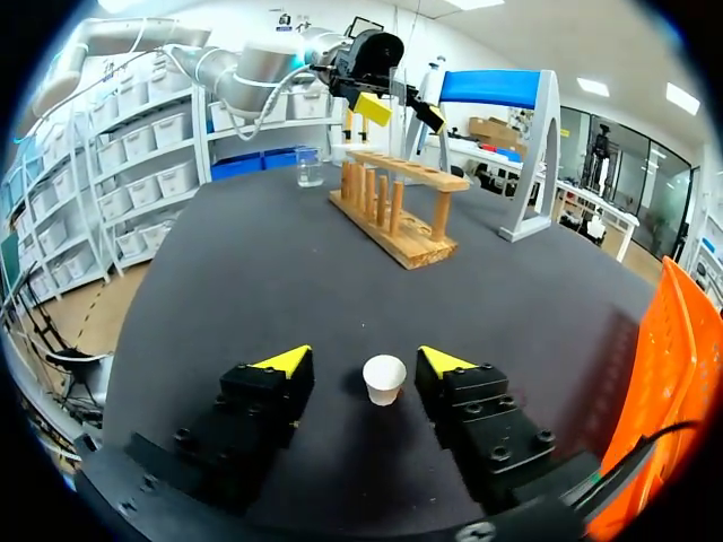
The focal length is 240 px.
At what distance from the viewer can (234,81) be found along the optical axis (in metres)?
0.28

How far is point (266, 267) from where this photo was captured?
0.23 meters

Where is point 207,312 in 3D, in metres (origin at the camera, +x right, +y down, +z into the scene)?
(-0.138, 0.042, 0.170)

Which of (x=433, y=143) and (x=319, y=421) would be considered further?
(x=433, y=143)

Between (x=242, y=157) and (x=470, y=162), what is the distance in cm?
295.2

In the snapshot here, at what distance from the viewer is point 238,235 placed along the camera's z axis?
11.44 inches

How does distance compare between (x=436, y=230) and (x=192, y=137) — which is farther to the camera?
(x=192, y=137)

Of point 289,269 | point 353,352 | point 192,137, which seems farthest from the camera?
point 192,137

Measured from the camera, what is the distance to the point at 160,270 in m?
0.21

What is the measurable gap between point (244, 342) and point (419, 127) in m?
0.50

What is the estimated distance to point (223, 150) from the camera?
180.9 centimetres

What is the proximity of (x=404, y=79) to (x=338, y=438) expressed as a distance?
1.121ft

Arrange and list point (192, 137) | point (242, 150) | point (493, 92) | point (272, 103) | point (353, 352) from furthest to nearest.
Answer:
point (242, 150) > point (192, 137) > point (272, 103) > point (493, 92) > point (353, 352)

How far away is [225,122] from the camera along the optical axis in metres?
1.29

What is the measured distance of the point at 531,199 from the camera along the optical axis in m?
3.20

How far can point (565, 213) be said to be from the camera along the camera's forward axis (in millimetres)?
2206

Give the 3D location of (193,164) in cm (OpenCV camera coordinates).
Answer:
(-147.7, -85.1, 151.2)

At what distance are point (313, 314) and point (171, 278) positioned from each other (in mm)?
183

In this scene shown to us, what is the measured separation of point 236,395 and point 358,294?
0.473 ft

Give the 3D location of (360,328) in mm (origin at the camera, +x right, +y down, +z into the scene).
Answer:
(-4, 46, 168)

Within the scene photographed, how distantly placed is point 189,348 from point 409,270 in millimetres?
209

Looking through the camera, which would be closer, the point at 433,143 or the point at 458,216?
the point at 458,216

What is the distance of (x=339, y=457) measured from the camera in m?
0.09
